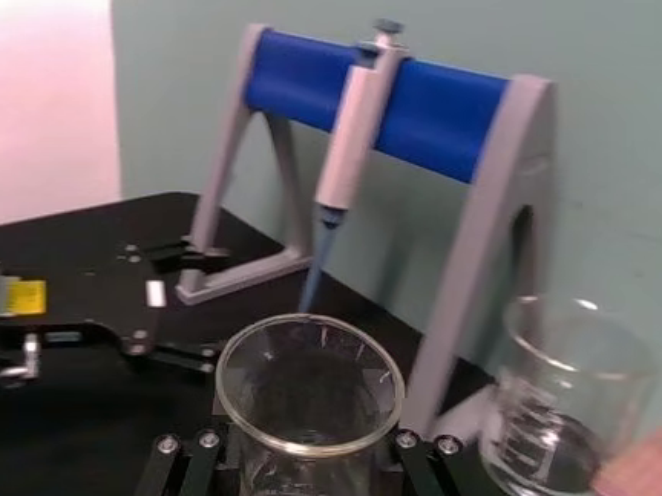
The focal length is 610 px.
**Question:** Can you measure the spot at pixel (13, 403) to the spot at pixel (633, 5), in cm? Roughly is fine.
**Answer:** 52cm.

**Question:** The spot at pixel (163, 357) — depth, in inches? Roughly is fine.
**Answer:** 14in.

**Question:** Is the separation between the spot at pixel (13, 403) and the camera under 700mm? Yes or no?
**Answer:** Yes.

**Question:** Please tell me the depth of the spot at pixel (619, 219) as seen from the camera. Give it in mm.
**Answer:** 439mm.

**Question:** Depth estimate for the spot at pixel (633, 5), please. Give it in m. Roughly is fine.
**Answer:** 0.39m.

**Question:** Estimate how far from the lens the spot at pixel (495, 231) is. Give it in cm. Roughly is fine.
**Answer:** 38cm.

